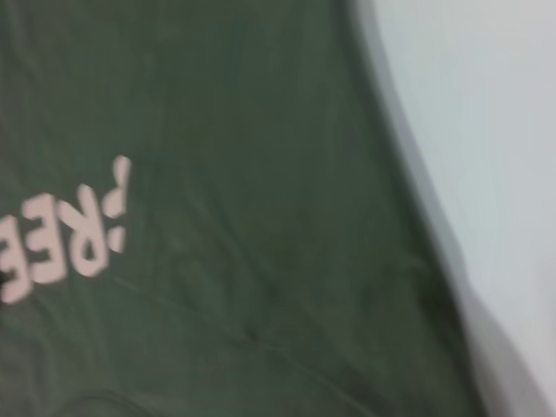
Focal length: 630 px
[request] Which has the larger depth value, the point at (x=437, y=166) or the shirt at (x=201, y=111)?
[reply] Of the point at (x=437, y=166) and the shirt at (x=201, y=111), the more distant from the viewpoint is the shirt at (x=201, y=111).
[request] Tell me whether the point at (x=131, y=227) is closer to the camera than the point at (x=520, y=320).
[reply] No
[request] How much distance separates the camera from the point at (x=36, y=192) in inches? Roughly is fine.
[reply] The estimated depth of the point at (x=36, y=192) from the camera is 16 inches.
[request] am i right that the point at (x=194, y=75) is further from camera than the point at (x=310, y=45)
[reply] Yes
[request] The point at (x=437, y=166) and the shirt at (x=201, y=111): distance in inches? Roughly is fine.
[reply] The Euclidean distance from the point at (x=437, y=166) to the shirt at (x=201, y=111) measures 5 inches.
